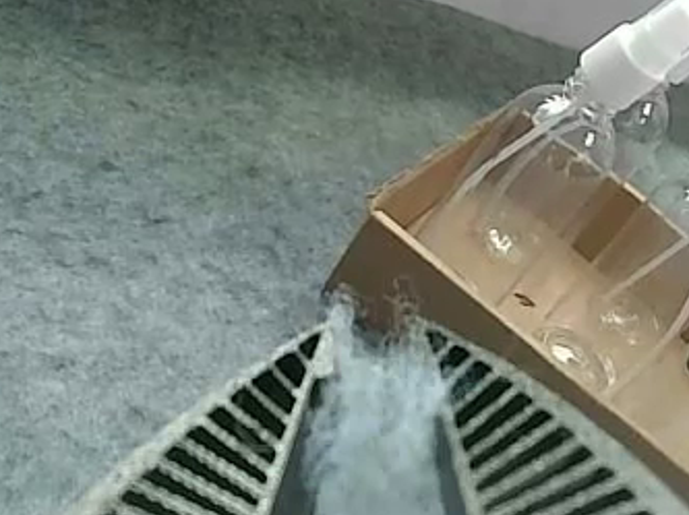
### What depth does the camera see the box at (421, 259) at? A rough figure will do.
About 12 in.

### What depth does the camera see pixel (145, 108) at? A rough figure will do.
About 14 in.

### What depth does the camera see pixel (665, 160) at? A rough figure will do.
About 23 in.

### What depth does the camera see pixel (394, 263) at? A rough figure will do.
About 12 in.

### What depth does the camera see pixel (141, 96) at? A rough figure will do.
About 14 in.

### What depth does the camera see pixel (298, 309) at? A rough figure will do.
About 13 in.

